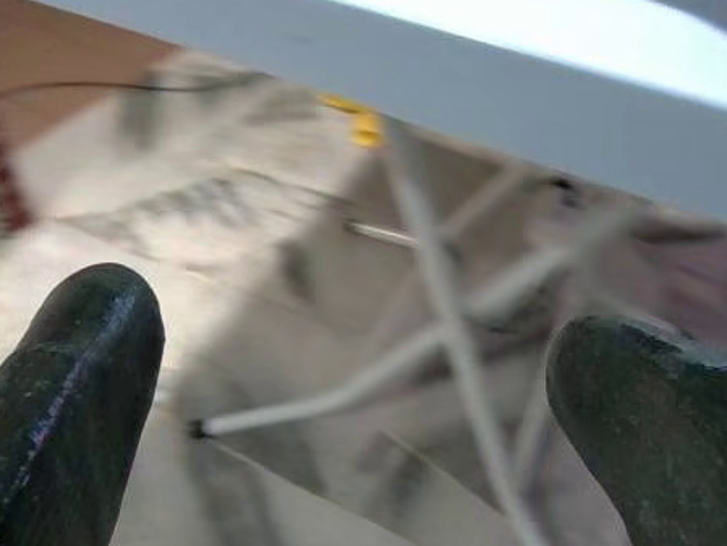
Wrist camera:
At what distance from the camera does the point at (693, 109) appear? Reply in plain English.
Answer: The range from the camera to the point at (693, 109) is 20.6cm.
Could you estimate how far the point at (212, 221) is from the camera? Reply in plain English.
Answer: Seen from the camera, the point at (212, 221) lies at a depth of 120.5cm.
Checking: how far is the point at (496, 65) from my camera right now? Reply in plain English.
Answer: The point at (496, 65) lies at roughly 22.5cm from the camera.
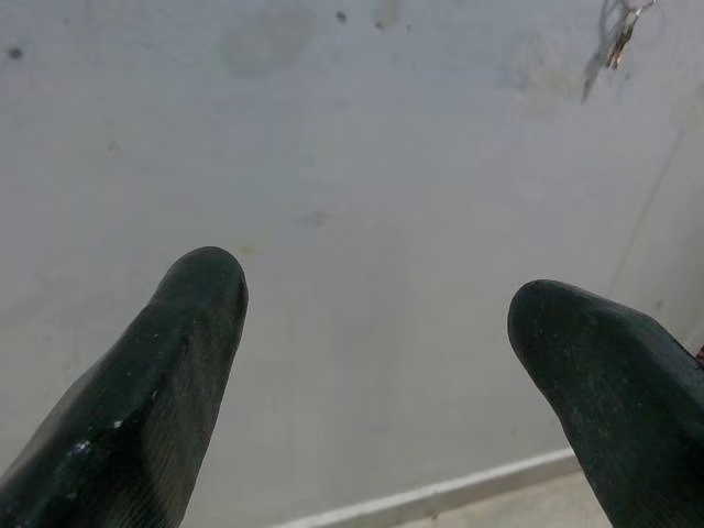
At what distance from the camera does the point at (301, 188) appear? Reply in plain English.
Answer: The range from the camera to the point at (301, 188) is 42.2cm.
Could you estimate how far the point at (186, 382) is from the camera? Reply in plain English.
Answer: Seen from the camera, the point at (186, 382) lies at a depth of 6.6cm.
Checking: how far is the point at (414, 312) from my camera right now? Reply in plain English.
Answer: The point at (414, 312) lies at roughly 55.6cm from the camera.
